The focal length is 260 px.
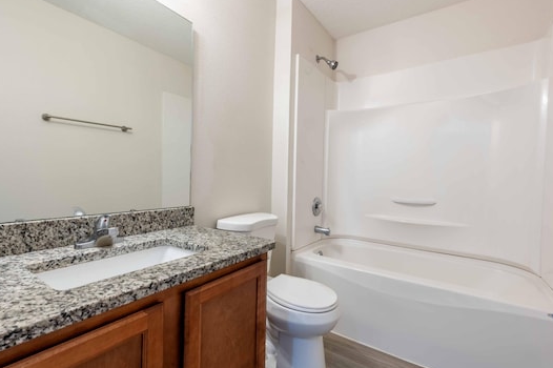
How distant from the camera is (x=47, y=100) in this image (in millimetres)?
912

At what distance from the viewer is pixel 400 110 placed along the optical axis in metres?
2.25

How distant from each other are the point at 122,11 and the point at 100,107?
0.45 meters

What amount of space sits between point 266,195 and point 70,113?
1.28 m

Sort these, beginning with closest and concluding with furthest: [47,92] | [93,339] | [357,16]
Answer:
[93,339], [47,92], [357,16]

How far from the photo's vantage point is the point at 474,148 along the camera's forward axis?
1994mm

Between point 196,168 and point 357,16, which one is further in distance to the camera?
point 357,16

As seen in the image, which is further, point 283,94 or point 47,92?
point 283,94

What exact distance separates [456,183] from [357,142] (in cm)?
84

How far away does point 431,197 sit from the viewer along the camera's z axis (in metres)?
2.14

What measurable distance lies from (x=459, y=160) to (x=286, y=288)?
1646 millimetres

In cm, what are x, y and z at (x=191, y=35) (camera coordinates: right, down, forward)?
(-45, -79, 139)

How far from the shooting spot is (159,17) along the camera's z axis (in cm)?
126

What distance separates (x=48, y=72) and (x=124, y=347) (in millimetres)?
939

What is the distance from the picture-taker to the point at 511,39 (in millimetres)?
1896

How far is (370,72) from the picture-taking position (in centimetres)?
246

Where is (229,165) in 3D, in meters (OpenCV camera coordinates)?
(-0.30, -0.12, 1.67)

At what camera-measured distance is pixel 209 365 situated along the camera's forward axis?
2.80 ft

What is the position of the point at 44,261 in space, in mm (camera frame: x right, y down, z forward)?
(-703, 234, 789)

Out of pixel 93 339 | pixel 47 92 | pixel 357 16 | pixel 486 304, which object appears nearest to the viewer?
pixel 93 339

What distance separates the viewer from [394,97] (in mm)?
2341

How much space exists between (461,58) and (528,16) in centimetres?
42

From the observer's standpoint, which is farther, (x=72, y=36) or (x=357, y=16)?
(x=357, y=16)
